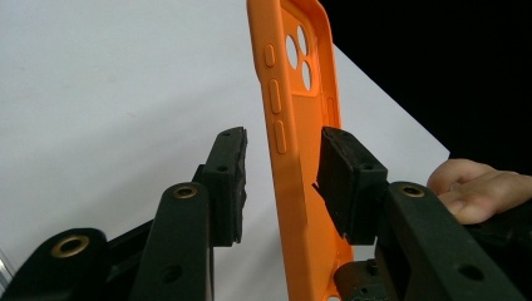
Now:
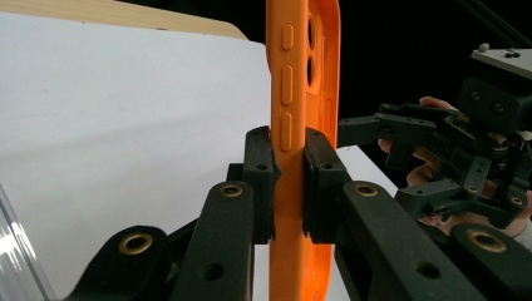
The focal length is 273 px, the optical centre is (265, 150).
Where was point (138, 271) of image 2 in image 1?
on the gripper
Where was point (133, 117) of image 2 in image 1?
[124, 86]
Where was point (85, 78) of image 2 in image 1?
[65, 48]
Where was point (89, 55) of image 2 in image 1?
[66, 20]
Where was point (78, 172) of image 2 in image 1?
[72, 155]
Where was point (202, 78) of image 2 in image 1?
[198, 31]
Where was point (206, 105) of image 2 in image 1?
[205, 62]
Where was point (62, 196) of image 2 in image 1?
[58, 183]
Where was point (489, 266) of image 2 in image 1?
on the gripper
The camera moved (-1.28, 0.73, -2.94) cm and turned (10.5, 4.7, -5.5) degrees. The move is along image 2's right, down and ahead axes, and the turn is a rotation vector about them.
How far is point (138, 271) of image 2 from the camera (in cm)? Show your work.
Match in image 1: it moves with the camera, so can't triangulate
Depth ≈ 5.0 cm
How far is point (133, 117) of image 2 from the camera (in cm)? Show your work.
Match in image 1: (124, 86)
Lens distortion: small
With the camera's turn undone = (124, 86) rotated by (-10.5, -4.7, 5.5) degrees = (104, 121)
Parallax in x = 104 − 133 = -29 px
Pixels from centre = 104 − 265 = -161 px
Depth = (focal length × move right − pixels from centre × move ahead) ÷ parallax = (273 × (-1.28) − (-161) × (-2.94)) ÷ (-29) = (-349.44 − 473.34) ÷ (-29) = -822.78 ÷ (-29) = 28.4 cm
